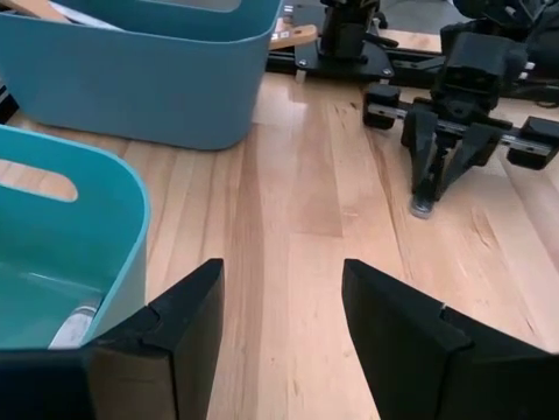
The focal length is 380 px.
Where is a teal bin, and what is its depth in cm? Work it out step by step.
Location: (156, 82)
Endpoints: (0, 74), (261, 74)
Apparent size = 261 - 0 = 261 px
True size ≈ 23.1 cm
Distance = focal length × true size / apparent size = 380 × 23.1 / 261 = 33.6 cm
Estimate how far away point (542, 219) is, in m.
0.346
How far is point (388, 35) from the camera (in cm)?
58.7
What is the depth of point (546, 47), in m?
0.351
